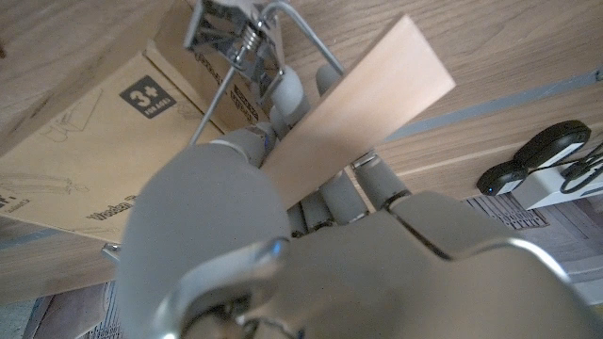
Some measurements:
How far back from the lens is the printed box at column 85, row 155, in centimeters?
12.8 cm from the camera.
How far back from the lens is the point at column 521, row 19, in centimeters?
17.3 cm from the camera.
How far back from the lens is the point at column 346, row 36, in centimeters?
16.3 cm from the camera.
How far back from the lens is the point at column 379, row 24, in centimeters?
15.9 cm from the camera.
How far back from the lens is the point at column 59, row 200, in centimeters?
15.5 cm from the camera.
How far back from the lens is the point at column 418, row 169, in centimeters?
33.5 cm from the camera.
